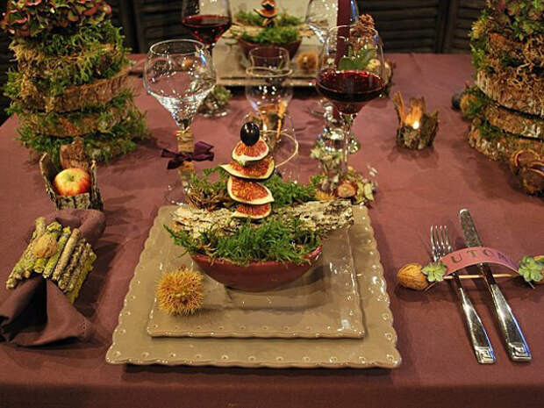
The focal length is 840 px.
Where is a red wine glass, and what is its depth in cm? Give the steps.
Location: (349, 78)
Endpoints: (339, 178), (354, 25)
Apparent size = √((354 − 339)² + (178 − 25)²) = 154 px
True size ≈ 19.8 cm
Depth = focal length × true size / apparent size = 840 × 19.8 / 154 = 108.0 cm
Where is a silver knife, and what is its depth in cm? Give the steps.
Location: (497, 297)
Endpoints: (461, 210), (524, 361)
Apparent size = √((524 − 461)² + (361 − 210)²) = 164 px
True size ≈ 17.6 cm
Depth = focal length × true size / apparent size = 840 × 17.6 / 164 = 90.1 cm
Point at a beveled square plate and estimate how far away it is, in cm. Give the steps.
Location: (264, 349)
Endpoints: (114, 333), (390, 315)
Apparent size = √((390 − 114)² + (333 − 315)²) = 277 px
True size ≈ 28.5 cm
Depth = focal length × true size / apparent size = 840 × 28.5 / 277 = 86.4 cm
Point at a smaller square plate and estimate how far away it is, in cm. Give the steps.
Location: (275, 308)
Endpoints: (148, 320), (357, 292)
Apparent size = √((357 − 148)² + (320 − 292)²) = 211 px
True size ≈ 22.5 cm
Depth = focal length × true size / apparent size = 840 × 22.5 / 211 = 89.6 cm
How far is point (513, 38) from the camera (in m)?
1.153
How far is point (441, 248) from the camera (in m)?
1.012
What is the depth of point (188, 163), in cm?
112.8
